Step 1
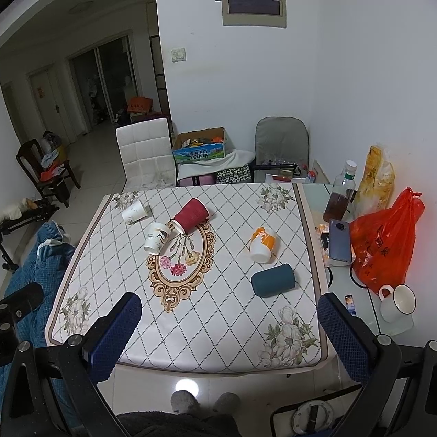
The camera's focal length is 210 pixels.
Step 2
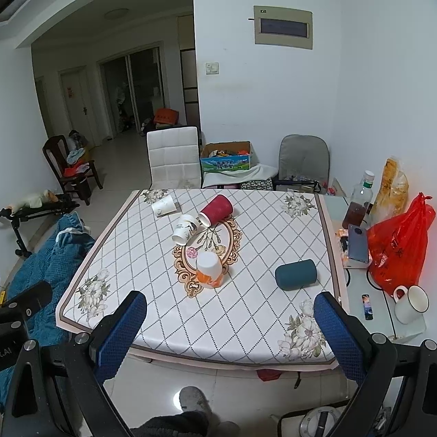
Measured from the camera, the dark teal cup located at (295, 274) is 0.613 metres away.
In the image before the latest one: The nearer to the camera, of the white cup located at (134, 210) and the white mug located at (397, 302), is the white mug.
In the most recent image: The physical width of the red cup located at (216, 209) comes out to 0.083 metres.
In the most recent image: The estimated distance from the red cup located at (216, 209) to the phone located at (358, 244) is 0.545 metres.
